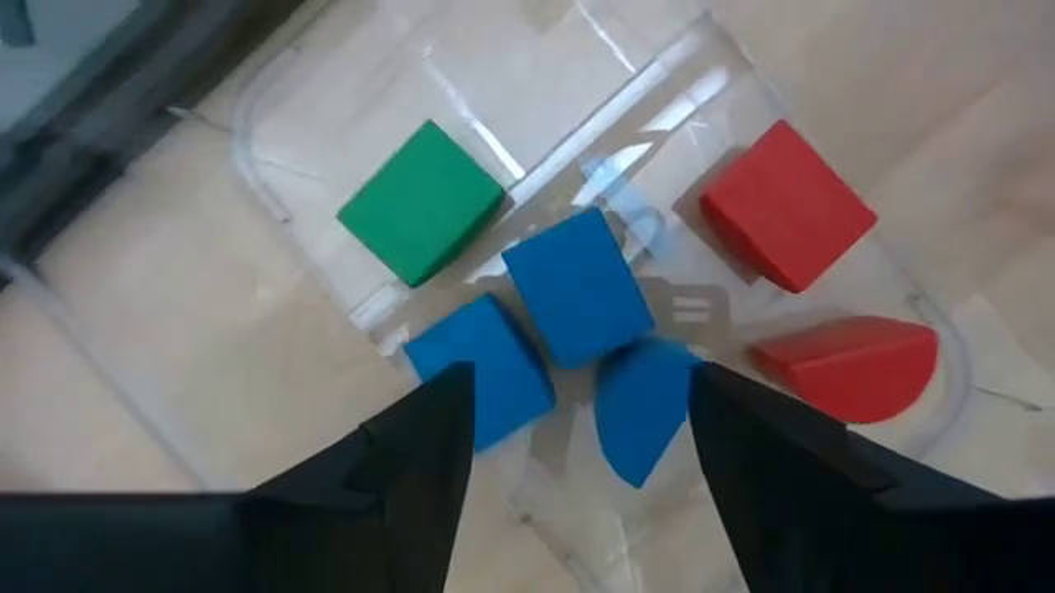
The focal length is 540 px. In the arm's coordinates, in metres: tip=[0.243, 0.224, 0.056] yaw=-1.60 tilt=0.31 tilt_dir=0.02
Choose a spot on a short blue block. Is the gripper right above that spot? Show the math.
Short blue block: pixel (647, 373)
Spot straight below the gripper: (571, 365)
Error right in the picture ≈ 0.020 m
Error up in the picture ≈ -0.001 m
Picture right, in the arm's axes = (cos(yaw), sin(yaw)) = (cos(-1.60), sin(-1.60)) = (-0.029, -1.000)
Picture up, in the arm's axes = (-sin(yaw), cos(yaw)) = (1.000, -0.029)
Move = error right * picture right + error up * picture up = 0.020 * (-0.029, -1.000) + (-0.001) * (1.000, -0.029) = (-0.002, -0.020) m
Target = tip + move = (0.243, 0.224) + (-0.002, -0.020) = (0.241, 0.204) m
Distance to move = sqrt((-0.002)^2 + (-0.020)^2) = 0.02010 m
Lined up (within 0.02 m)? 0.02010 >= 0.02, so no
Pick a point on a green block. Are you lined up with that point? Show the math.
Green block: pixel (422, 206)
Spot straight below the gripper: (571, 365)
Error right in the picture ≈ -0.042 m
Error up in the picture ≈ 0.045 m
Picture right, in the arm's axes = (cos(yaw), sin(yaw)) = (cos(-1.60), sin(-1.60)) = (-0.029, -1.000)
Picture up, in the arm's axes = (-sin(yaw), cos(yaw)) = (1.000, -0.029)
Move = error right * picture right + error up * picture up = -0.042 * (-0.029, -1.000) + 0.045 * (1.000, -0.029) = (0.046, 0.041) m
Target = tip + move = (0.243, 0.224) + (0.046, 0.041) = (0.289, 0.265) m
Distance to move = sqrt(0.046^2 + 0.041^2) = 0.062 m
Lined up (within 0.02 m)? 0.062 >= 0.02, so no
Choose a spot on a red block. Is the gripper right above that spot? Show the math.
Red block: pixel (785, 213)
Spot straight below the gripper: (571, 365)
Error right in the picture ≈ 0.060 m
Error up in the picture ≈ 0.042 m
Picture right, in the arm's axes = (cos(yaw), sin(yaw)) = (cos(-1.60), sin(-1.60)) = (-0.029, -1.000)
Picture up, in the arm's axes = (-sin(yaw), cos(yaw)) = (1.000, -0.029)
Move = error right * picture right + error up * picture up = 0.060 * (-0.029, -1.000) + 0.042 * (1.000, -0.029) = (0.040, -0.061) m
Target = tip + move = (0.243, 0.224) + (0.040, -0.061) = (0.283, 0.163) m
Distance to move = sqrt(0.040^2 + (-0.061)^2) = 0.073 m
Lined up (within 0.02 m)? 0.073 >= 0.02, so no
